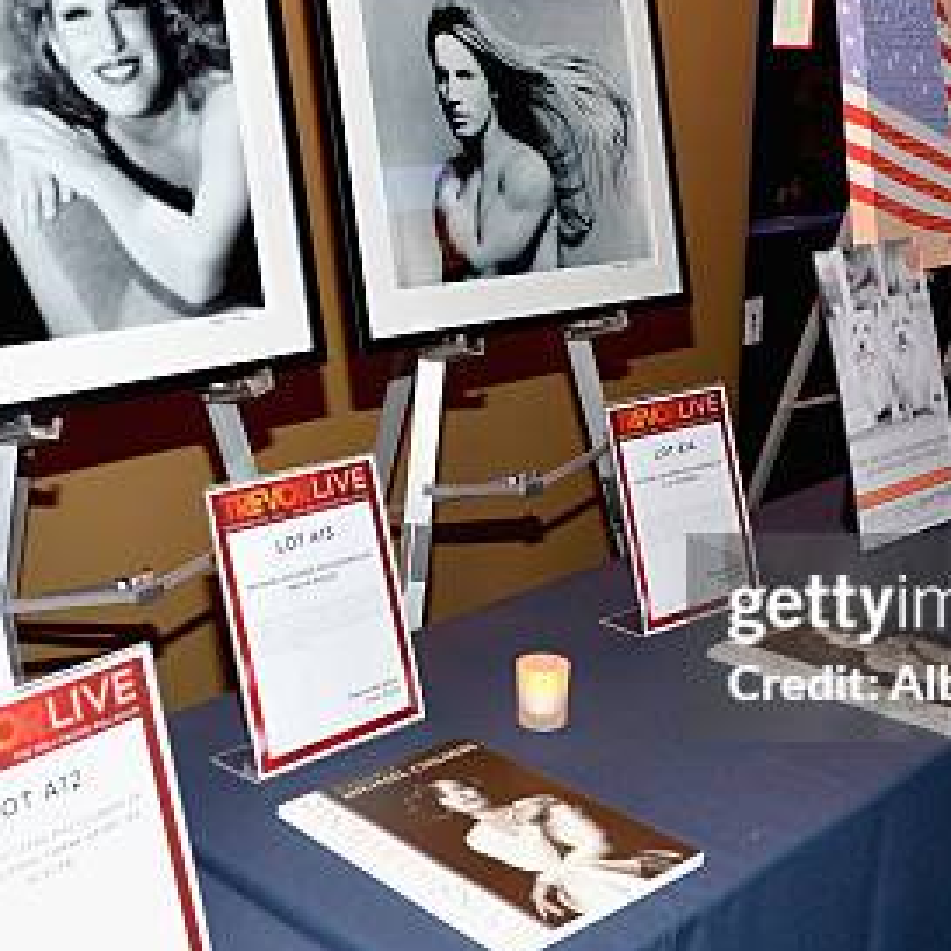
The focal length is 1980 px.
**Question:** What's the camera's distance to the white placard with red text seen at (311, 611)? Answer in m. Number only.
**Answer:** 1.92

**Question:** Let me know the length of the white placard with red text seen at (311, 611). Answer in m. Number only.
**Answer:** 0.28

